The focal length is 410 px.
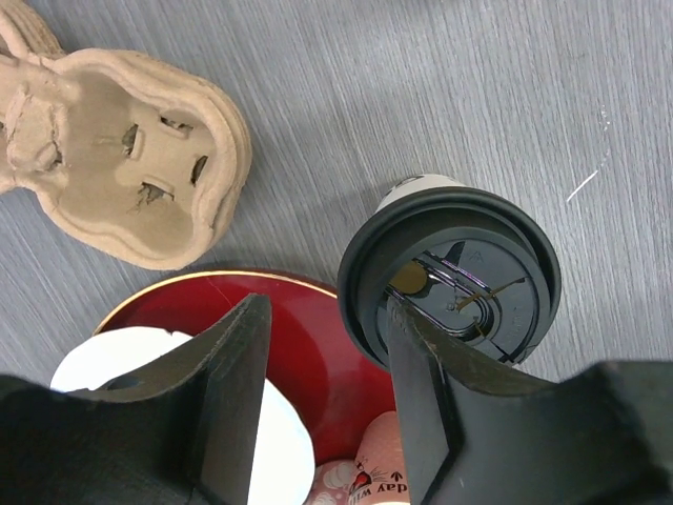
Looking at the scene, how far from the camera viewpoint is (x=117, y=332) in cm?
27.6

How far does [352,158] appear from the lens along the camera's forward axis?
0.858 feet

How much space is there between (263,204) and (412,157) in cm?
10.3

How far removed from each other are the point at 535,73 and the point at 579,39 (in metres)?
0.027

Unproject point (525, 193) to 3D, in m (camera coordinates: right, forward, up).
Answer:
(0.118, 0.257, 0.039)

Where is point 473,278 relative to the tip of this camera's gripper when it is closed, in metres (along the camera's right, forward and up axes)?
(0.054, 0.003, 0.010)

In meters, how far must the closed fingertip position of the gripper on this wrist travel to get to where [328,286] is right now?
0.135

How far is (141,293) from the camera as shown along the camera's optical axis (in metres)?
0.283

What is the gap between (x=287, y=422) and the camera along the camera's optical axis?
0.290 m

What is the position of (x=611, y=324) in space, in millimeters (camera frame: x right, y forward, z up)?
(190, 283, -48)

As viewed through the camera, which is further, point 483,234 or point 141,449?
point 483,234

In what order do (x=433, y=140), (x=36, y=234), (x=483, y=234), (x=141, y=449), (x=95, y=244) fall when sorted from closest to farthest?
(x=141, y=449)
(x=483, y=234)
(x=95, y=244)
(x=433, y=140)
(x=36, y=234)

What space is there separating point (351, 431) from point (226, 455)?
271 mm

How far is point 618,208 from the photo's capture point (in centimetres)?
25.4

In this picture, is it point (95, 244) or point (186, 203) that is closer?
point (95, 244)

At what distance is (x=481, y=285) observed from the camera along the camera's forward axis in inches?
6.03

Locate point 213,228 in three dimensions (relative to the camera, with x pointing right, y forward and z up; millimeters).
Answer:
(-68, 226, 14)

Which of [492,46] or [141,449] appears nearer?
[141,449]

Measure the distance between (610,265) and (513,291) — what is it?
163 mm

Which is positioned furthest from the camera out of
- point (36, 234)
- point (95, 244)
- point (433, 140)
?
point (36, 234)

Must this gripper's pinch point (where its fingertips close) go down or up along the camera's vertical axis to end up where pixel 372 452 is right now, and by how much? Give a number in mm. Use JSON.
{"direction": "down", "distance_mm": 119}

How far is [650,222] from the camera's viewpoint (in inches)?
10.05

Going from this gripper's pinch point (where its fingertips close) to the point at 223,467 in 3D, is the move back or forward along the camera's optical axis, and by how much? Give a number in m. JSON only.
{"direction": "back", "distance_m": 0.065}

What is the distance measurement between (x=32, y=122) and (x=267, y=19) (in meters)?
0.138

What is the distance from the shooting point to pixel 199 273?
27.2 centimetres

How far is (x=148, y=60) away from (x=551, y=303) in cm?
21.7

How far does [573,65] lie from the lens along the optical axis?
22.9 cm
